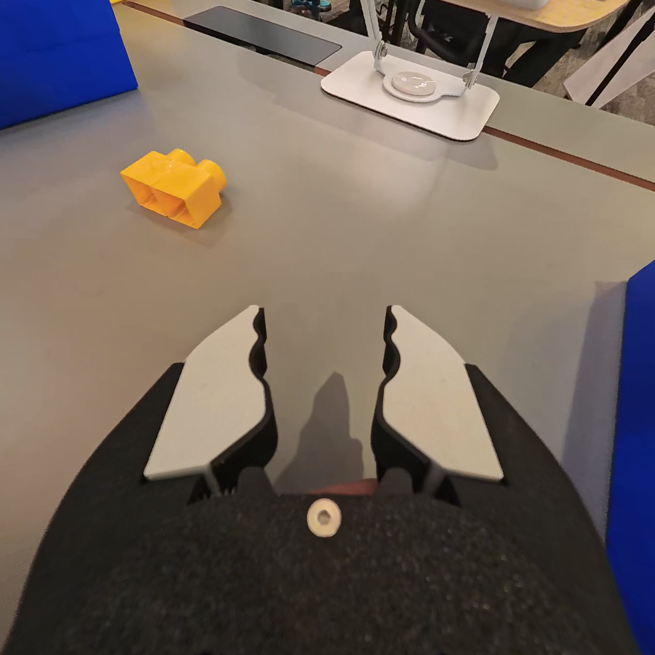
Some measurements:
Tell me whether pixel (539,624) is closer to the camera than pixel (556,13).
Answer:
yes
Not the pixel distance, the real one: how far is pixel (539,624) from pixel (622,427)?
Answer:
0.218 m
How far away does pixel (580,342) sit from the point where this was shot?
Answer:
0.216 m
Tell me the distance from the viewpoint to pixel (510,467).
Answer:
0.061 m
